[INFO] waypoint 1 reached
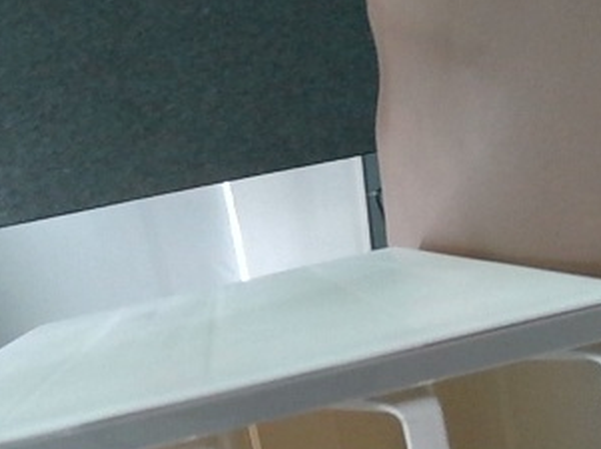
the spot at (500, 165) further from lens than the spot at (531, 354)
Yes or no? Yes
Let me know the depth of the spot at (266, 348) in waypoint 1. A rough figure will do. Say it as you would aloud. Twenty-seven centimetres
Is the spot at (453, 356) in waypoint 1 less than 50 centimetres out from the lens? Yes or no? Yes
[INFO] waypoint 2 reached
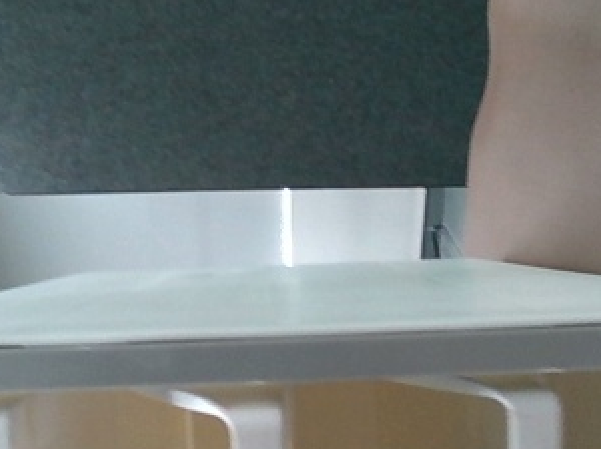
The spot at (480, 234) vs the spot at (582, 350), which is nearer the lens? The spot at (582, 350)
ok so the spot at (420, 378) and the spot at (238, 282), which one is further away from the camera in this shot The spot at (238, 282)
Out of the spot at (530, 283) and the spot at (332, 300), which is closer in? The spot at (332, 300)
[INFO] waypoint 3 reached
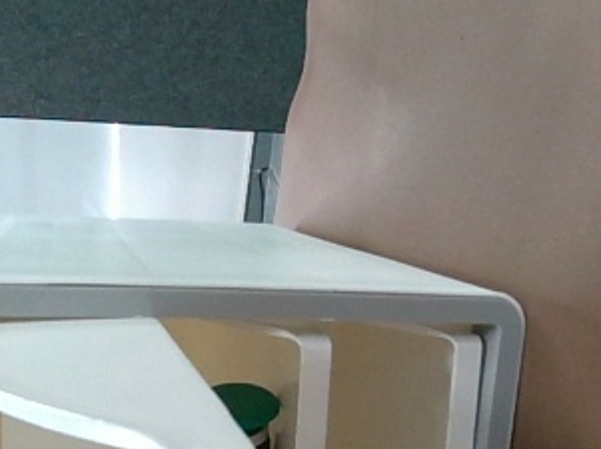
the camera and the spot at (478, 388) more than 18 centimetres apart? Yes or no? Yes
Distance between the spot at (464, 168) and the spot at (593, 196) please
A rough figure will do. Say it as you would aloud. Ten centimetres
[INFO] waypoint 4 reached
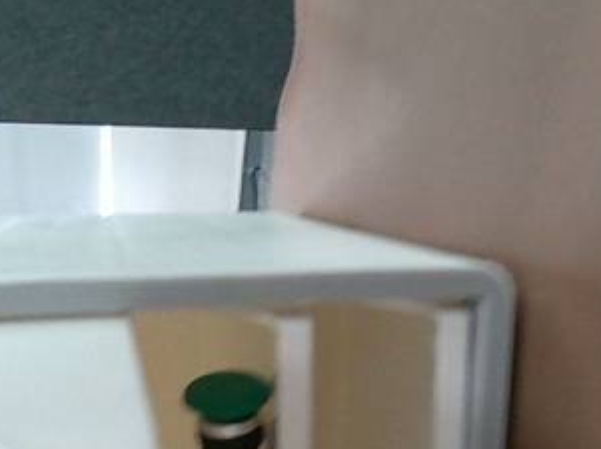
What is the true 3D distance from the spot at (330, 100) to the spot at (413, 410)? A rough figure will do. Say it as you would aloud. Twenty-eight centimetres
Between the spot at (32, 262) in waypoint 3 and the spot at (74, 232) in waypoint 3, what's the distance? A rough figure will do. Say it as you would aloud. Twelve centimetres
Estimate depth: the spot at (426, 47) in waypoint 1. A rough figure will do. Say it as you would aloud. Forty-seven centimetres
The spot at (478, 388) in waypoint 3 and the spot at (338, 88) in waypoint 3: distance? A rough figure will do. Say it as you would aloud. Thirty-one centimetres
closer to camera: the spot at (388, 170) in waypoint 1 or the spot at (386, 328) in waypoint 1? The spot at (386, 328) in waypoint 1
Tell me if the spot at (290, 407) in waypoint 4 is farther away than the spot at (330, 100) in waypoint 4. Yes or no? No
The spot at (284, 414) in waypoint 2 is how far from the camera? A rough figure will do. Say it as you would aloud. Eighteen centimetres
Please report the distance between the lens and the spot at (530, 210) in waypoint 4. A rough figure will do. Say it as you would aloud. Thirty centimetres
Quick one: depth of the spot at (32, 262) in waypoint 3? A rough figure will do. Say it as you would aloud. Twenty-nine centimetres
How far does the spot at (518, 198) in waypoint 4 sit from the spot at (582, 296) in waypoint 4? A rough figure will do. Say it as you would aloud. Six centimetres
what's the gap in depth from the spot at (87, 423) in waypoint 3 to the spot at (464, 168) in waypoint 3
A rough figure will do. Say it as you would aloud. Twenty centimetres
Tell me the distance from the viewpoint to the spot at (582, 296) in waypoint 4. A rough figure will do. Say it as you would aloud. Twenty-seven centimetres
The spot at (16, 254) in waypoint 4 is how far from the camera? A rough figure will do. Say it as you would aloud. Thirty-two centimetres
